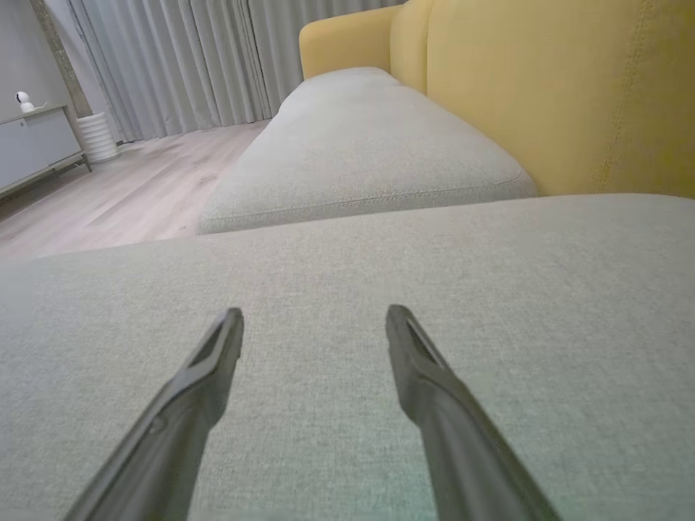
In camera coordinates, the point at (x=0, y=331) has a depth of 260 millimeters.
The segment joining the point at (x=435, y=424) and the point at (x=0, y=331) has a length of 361 millimeters.
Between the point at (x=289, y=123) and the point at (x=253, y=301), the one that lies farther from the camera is the point at (x=289, y=123).
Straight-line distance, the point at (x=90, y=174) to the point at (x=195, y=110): 1290 millimeters.
